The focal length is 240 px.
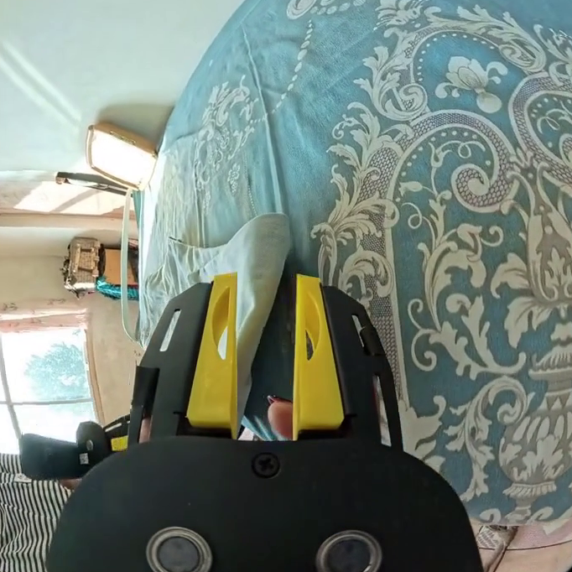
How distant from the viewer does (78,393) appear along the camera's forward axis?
3239 mm

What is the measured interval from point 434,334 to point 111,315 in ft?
16.77

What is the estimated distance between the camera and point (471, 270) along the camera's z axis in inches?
7.00

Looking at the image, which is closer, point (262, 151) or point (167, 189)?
point (262, 151)

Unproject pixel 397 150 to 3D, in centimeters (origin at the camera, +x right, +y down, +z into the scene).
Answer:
(13.0, -15.2, 22.6)

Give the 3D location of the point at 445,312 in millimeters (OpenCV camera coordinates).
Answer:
(152, 25, 195)

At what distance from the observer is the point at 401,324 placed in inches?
9.03

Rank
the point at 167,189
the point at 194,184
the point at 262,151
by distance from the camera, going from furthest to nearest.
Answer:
the point at 167,189
the point at 194,184
the point at 262,151

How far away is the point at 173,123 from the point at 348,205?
49.32 inches

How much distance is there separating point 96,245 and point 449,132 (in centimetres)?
407.0

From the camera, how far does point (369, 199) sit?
0.849 feet

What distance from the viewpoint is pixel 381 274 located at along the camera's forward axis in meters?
0.25

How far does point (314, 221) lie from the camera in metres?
0.33

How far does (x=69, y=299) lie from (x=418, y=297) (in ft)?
16.46

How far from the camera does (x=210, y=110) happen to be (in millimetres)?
640

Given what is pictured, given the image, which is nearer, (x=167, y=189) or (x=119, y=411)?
(x=167, y=189)

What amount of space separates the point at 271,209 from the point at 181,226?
0.56 m

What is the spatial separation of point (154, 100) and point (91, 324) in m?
4.33

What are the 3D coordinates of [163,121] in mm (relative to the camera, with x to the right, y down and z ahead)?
(-733, -1018, 1115)

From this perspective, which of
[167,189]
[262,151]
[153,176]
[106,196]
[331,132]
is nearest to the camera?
[331,132]

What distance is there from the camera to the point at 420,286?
216 millimetres

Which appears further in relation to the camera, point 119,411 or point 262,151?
point 119,411

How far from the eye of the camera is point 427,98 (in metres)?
0.19
